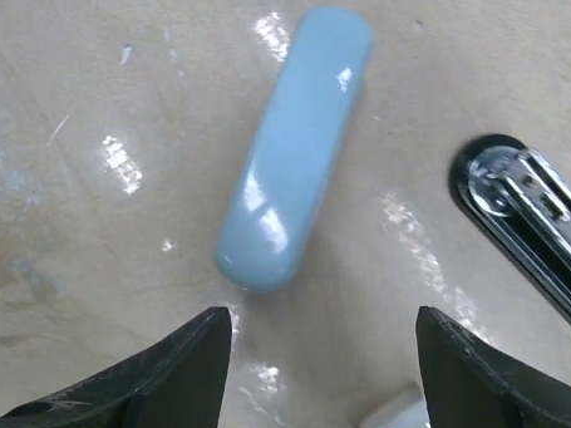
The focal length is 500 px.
Is the light blue rounded small stapler at <291, 143> rightward of where the gripper currently is? (Y/N)
N
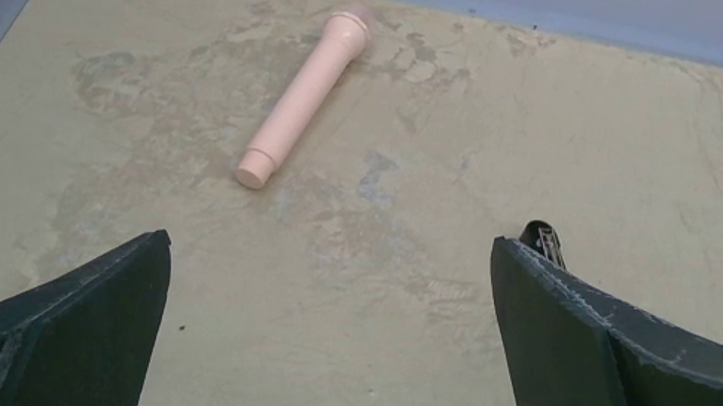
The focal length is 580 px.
Is the wrists at <97, 372> rightward of where the gripper currently is? (Y/N)
N
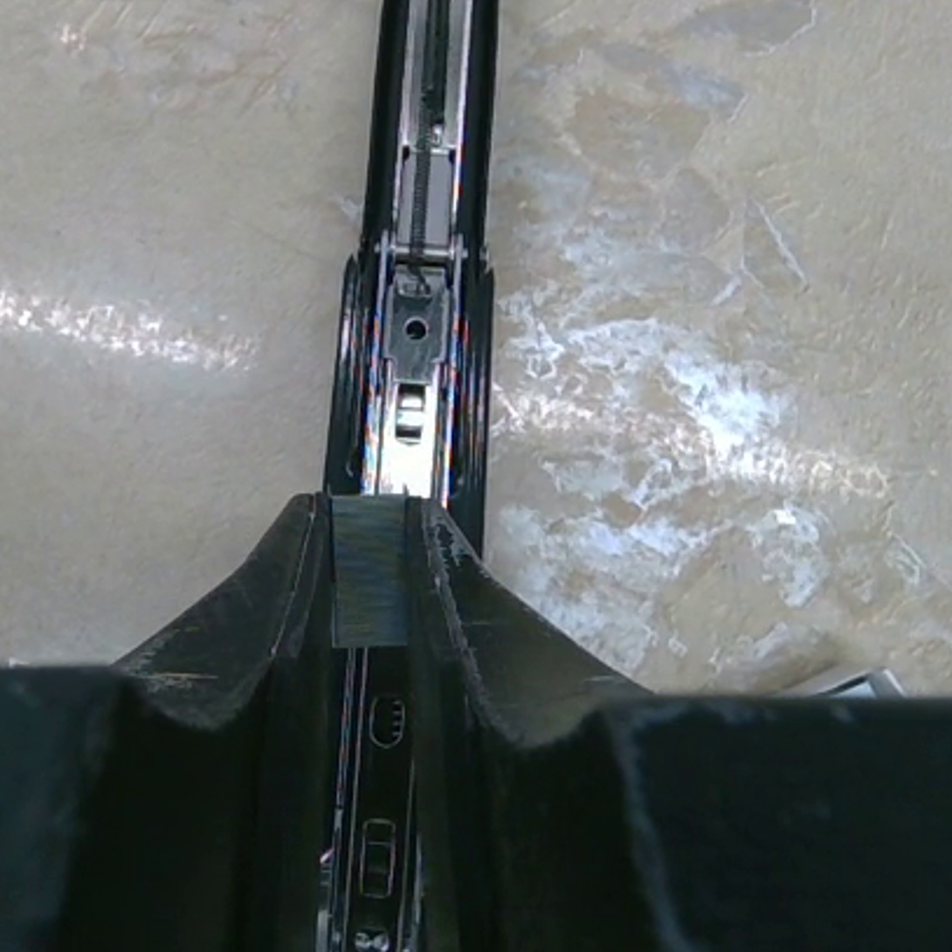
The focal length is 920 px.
Is the black stapler at <424, 185> rightward of where the gripper currently is? (Y/N)
Y
